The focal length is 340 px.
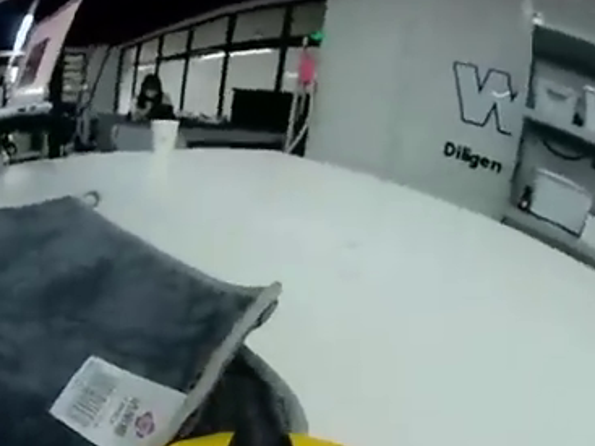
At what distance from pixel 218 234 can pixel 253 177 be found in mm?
331

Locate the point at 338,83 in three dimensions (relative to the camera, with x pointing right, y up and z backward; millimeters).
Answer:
(356, 1155, -2665)

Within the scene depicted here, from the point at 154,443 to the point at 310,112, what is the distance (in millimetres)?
2891

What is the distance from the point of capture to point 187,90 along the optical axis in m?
4.827

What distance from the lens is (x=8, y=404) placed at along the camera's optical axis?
0.082 metres

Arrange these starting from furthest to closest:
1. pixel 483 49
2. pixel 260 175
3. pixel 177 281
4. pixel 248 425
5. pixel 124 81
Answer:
1. pixel 124 81
2. pixel 483 49
3. pixel 260 175
4. pixel 177 281
5. pixel 248 425

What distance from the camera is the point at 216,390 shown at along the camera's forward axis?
13.2 cm

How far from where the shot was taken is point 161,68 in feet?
16.908

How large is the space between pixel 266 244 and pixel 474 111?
2.457m

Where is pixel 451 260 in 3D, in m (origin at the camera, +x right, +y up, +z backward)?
(0.186, -0.038, -0.383)

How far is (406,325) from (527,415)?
0.353 feet

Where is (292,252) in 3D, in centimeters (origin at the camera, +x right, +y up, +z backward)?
(-0.4, -2.7, -31.6)

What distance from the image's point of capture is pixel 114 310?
0.512 feet

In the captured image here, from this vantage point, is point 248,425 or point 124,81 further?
point 124,81

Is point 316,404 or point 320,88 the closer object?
point 316,404

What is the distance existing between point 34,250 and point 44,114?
0.481 meters

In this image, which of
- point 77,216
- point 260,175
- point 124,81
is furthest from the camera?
point 124,81

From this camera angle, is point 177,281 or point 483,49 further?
point 483,49

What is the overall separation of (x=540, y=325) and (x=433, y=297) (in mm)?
125

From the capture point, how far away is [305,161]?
3.361ft

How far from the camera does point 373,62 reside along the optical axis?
2.498 metres

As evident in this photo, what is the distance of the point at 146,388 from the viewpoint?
0.329ft

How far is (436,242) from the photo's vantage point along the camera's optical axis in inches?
17.33
